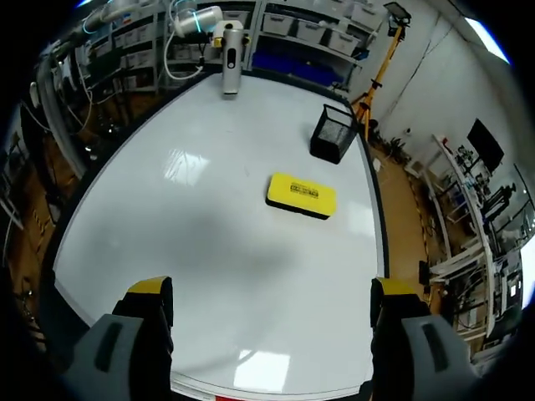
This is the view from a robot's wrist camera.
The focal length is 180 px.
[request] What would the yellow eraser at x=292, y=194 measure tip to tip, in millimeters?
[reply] The object referred to as the yellow eraser at x=292, y=194 is roughly 110 millimeters long.
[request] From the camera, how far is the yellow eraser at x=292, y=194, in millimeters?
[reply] The z-distance from the camera to the yellow eraser at x=292, y=194 is 266 millimeters.
